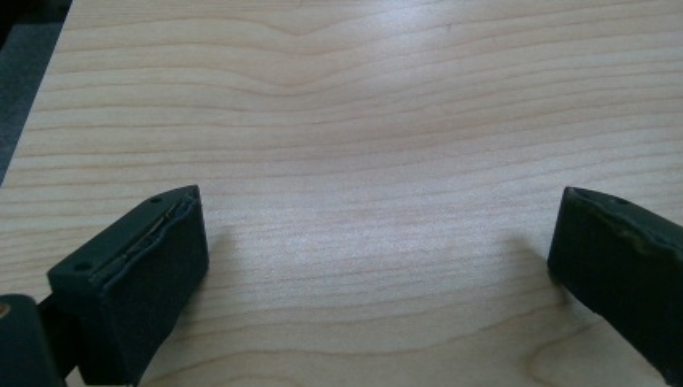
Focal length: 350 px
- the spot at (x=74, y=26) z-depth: 192 mm
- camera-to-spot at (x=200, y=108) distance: 166 mm
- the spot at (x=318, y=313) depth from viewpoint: 126 mm
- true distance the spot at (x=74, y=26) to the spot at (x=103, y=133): 80 mm
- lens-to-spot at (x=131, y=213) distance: 83 mm
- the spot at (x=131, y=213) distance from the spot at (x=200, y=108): 96 mm
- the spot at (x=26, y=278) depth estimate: 134 mm
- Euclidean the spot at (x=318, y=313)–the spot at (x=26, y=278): 114 mm
